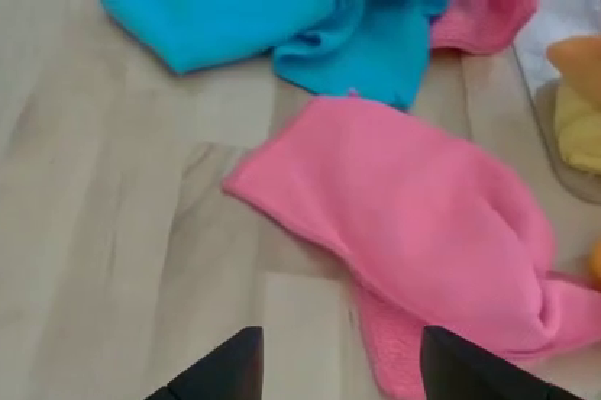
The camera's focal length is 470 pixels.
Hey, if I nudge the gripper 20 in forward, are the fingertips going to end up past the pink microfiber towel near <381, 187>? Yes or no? Yes
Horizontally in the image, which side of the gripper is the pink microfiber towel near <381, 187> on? Right
